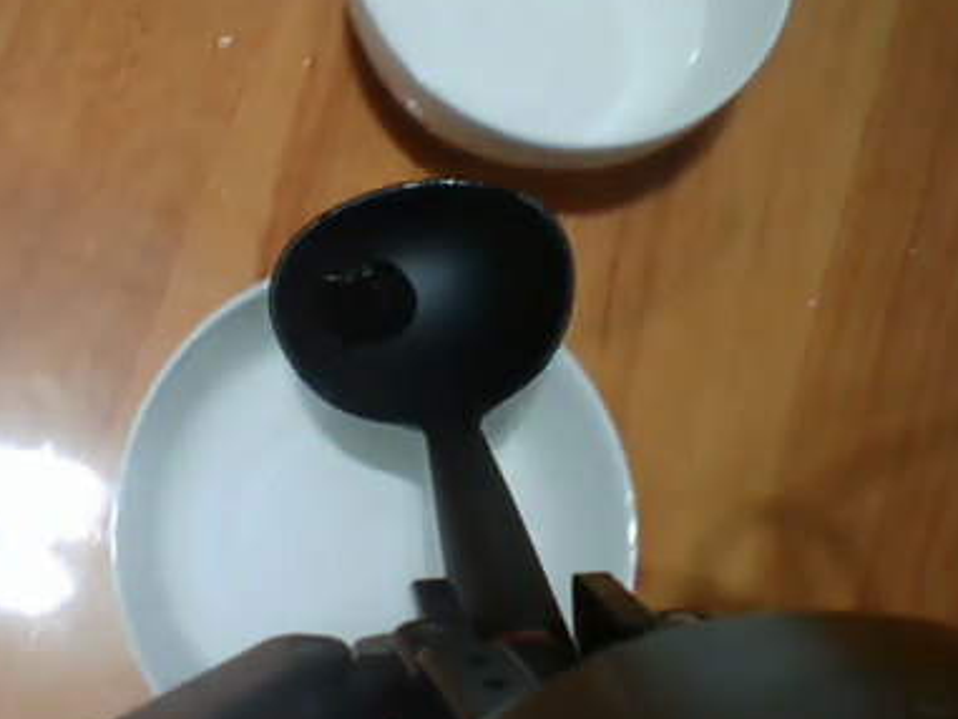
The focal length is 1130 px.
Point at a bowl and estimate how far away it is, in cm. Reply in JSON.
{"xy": [567, 11], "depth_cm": 50.7}
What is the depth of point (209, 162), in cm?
49.1
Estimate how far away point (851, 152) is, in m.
0.531
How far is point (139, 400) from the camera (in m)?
0.467
